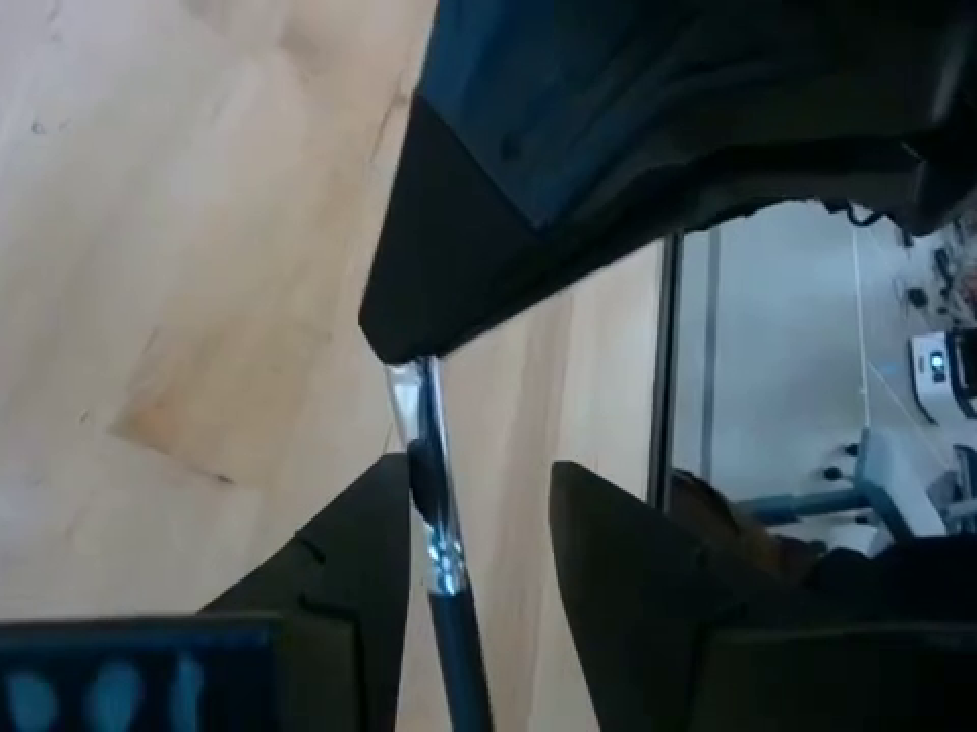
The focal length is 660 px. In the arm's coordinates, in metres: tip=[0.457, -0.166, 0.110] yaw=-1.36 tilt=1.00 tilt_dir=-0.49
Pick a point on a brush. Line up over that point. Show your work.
Brush: at (454, 613)
Going straight down, the gripper lands at: (227, 530)
Gap right in the picture ~ -0.003 m
Gap up in the picture ~ -0.020 m
Picture right, in the arm's axes = (cos(yaw), sin(yaw)) = (cos(-1.36), sin(-1.36)) = (0.209, -0.978)
Picture up, in the arm's axes = (-sin(yaw), cos(yaw)) = (0.978, 0.209)
Move = gap right * picture right + gap up * picture up = -0.003 * (0.209, -0.978) + (-0.020) * (0.978, 0.209) = (-0.020, -0.001) m
New position = tip + move = (0.457, -0.166) + (-0.020, -0.001) = (0.437, -0.167) m
Length of the move = sqrt((-0.020)**2 + (-0.001)**2) = 0.02002 m
Lined up already (within 0.02 m)? 0.02002 >= 0.02, so no
